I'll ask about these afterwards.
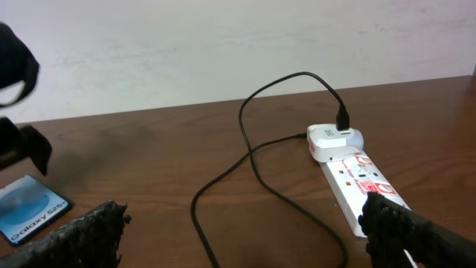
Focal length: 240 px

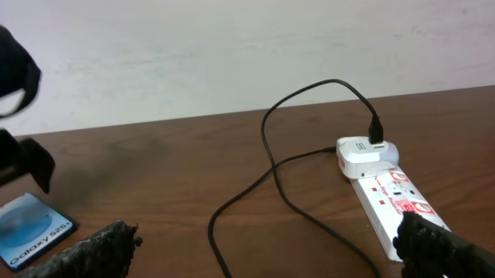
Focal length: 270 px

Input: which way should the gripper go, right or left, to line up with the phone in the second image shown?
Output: Left.
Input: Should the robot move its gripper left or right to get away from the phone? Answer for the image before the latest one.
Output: Right.
